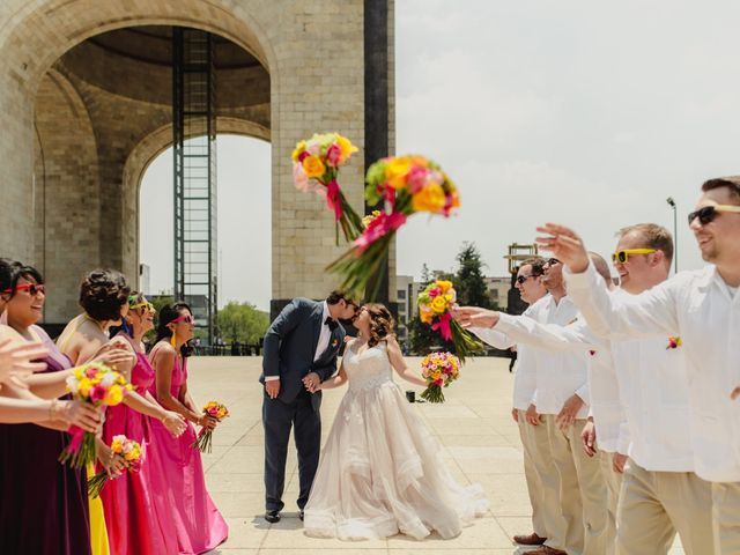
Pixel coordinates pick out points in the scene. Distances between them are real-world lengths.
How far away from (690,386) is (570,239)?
831 millimetres

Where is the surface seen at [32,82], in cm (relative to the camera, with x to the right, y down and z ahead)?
(-1074, -621, 2284)

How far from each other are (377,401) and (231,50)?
1244 inches

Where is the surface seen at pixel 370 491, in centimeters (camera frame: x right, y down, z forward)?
(0, 178, 595)

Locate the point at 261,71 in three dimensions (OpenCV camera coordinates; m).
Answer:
(-5.22, -9.96, 34.59)

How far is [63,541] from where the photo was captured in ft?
11.0

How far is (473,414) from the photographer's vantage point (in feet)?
39.4

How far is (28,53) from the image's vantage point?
2195cm

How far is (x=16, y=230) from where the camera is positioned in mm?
22141

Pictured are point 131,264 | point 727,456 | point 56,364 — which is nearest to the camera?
point 727,456

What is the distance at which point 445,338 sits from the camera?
171 inches

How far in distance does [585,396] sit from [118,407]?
3.07 metres

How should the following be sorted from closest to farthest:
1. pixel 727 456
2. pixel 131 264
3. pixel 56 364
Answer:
pixel 727 456, pixel 56 364, pixel 131 264

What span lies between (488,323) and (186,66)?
94.7 ft

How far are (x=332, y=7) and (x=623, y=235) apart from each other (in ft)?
63.3

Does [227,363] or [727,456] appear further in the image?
[227,363]

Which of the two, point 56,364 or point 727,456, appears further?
point 56,364

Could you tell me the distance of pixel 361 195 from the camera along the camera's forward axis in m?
21.3

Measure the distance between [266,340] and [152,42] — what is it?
32.4 m

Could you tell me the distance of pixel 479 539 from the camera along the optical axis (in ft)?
18.2

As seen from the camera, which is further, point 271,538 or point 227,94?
point 227,94

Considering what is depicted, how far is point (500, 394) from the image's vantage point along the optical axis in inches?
587

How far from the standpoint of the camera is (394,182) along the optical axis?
93.3 inches
